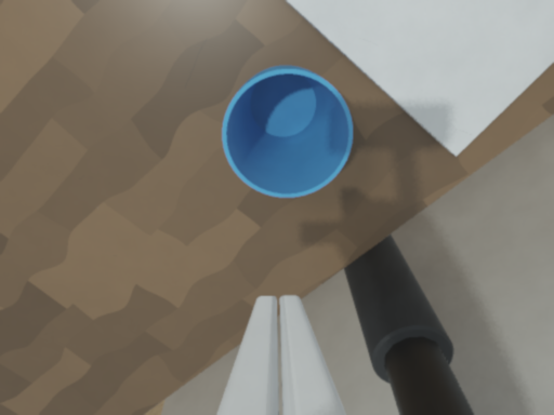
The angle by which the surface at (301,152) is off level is 84°.
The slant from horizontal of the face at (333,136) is 86°.
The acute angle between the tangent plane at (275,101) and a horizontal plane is 0°.
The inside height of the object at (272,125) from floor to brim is 10.9 cm.
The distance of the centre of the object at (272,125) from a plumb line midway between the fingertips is 0.9 cm.
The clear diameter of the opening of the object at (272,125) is 7.4 cm.
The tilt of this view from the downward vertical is 25°.
